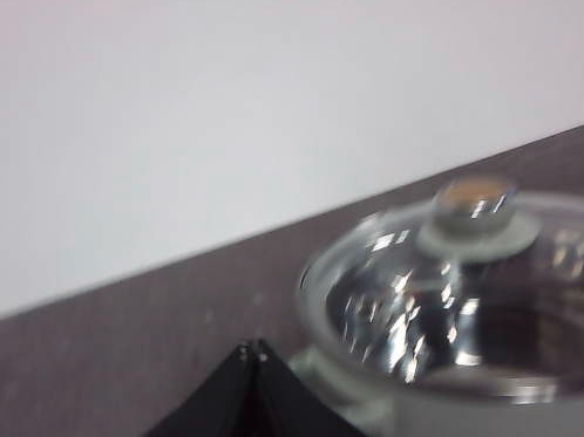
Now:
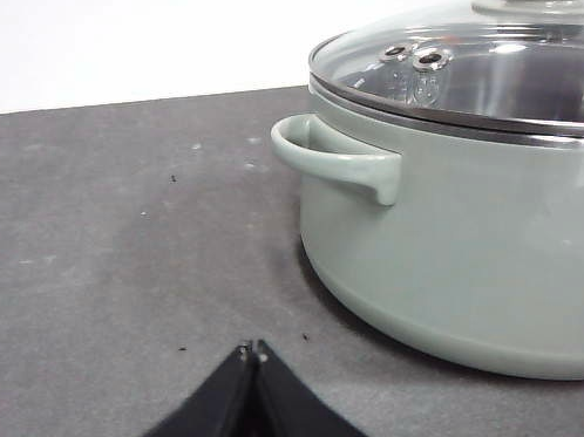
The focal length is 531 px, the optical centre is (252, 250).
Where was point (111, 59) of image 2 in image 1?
[119, 238]
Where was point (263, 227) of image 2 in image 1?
hidden
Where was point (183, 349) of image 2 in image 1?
out of view
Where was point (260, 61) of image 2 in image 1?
[250, 209]
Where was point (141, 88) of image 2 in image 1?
[149, 256]
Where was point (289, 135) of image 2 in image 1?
hidden
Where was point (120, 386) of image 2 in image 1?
out of view
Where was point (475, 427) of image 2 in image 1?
out of view
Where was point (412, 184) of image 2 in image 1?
[405, 426]
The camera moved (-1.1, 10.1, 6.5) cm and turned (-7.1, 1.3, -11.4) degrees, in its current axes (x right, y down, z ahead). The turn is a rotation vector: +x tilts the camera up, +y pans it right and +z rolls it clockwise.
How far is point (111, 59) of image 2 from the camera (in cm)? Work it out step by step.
Match in image 1: (119, 238)
Lens distortion: small
Without the rotation = (119, 238) rotated by (7.1, -1.3, 11.4) degrees = (116, 144)
Parallax in y = 144 − 59 = 85 px
Pixels from centre = 144 − 250 = -106 px
Depth = (focal length × move down − pixels from centre × move ahead) / parallax = (531 × 10.1 − (-106) × 6.5) / 85 = (5363.1 − (-689)) / 85 = 6052.1 / 85 = 71.2 cm
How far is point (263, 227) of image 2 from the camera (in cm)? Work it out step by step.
Match in image 1: hidden, so can't triangulate
Depth by eye ≈ 42.5 cm
